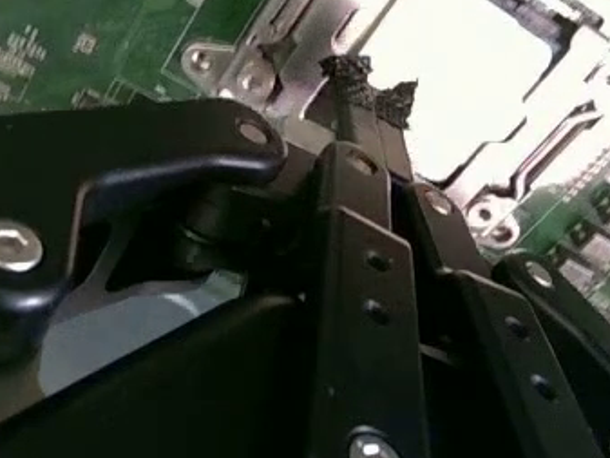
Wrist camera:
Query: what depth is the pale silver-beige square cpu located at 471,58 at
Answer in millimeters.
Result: 159
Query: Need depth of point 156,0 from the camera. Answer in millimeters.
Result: 161
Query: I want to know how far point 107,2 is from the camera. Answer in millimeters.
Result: 161
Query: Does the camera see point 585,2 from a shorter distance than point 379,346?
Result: No.
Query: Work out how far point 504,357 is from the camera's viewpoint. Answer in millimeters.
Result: 86
